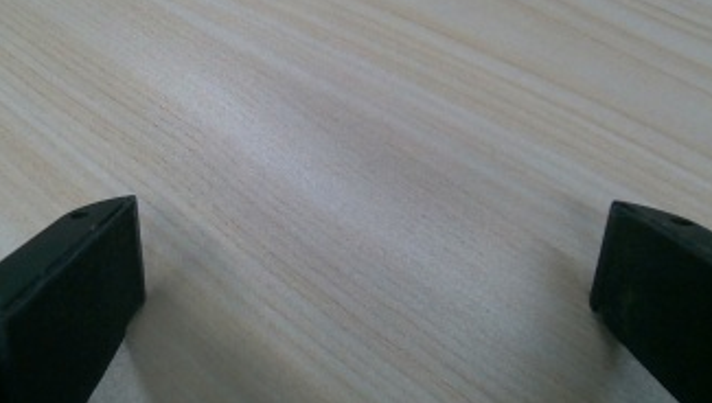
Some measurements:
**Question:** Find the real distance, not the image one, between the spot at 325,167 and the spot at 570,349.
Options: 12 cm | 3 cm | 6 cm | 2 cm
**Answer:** 6 cm

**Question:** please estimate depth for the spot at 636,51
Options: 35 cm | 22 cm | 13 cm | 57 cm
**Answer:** 13 cm

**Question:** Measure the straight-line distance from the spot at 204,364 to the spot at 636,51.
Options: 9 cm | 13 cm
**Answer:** 13 cm

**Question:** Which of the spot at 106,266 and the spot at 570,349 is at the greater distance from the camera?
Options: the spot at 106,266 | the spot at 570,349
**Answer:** the spot at 570,349

